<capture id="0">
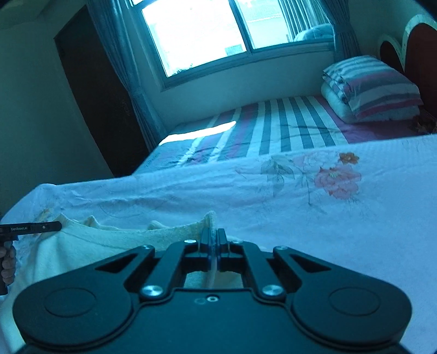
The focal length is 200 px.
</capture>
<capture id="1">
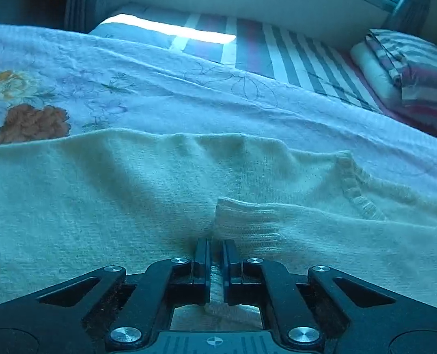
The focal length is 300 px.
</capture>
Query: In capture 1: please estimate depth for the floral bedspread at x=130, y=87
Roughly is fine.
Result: 0.23 m
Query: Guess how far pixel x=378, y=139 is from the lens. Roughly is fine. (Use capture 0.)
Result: 0.69 m
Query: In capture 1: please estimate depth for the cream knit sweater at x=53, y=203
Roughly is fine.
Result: 0.14 m
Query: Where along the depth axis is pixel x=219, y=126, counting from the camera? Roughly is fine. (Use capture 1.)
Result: 0.21 m
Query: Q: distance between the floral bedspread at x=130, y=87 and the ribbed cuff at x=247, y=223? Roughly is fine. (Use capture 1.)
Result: 0.15 m
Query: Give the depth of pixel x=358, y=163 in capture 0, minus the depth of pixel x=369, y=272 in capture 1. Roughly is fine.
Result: 0.07 m
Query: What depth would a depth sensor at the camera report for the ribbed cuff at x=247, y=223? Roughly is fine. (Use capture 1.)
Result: 0.14 m
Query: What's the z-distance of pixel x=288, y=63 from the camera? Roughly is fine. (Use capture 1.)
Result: 1.22 m
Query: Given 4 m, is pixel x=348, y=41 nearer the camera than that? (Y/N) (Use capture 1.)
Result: Y
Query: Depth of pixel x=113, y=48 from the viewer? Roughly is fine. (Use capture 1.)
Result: 0.28 m
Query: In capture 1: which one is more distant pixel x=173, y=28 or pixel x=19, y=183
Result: pixel x=173, y=28
